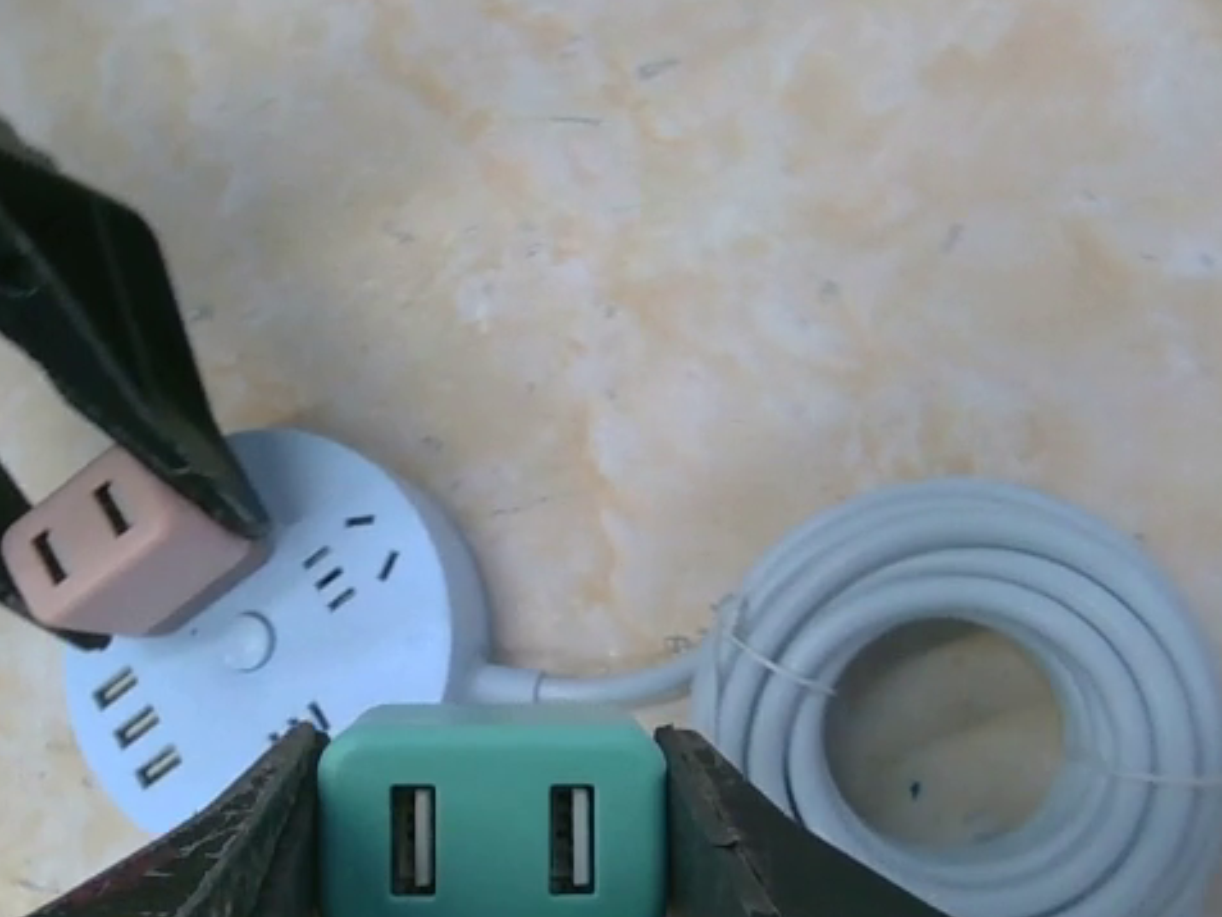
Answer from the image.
To grasp the pink plug seen at <119, 559>, the gripper must open about 41 mm.
The camera sees the teal plug seen at <488, 803> at a depth of 123 mm.
From the lens, the round white socket hub is about 265 mm away.
